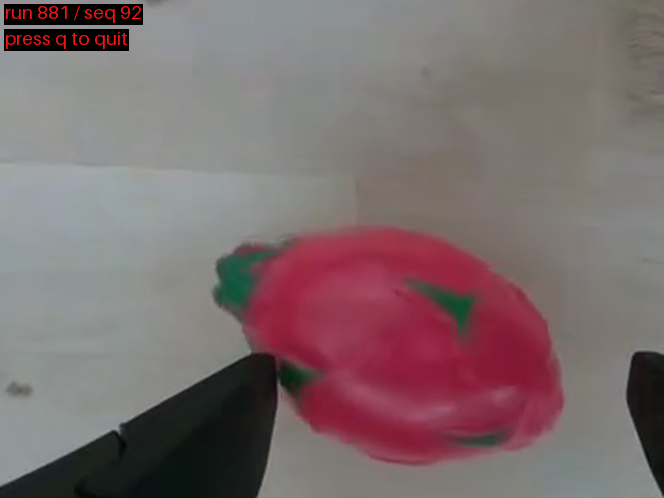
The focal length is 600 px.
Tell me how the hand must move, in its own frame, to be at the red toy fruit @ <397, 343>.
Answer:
It needs 1.1 centimeters to the left, 0.8 centimeters up and 0.1 centimeters forward.
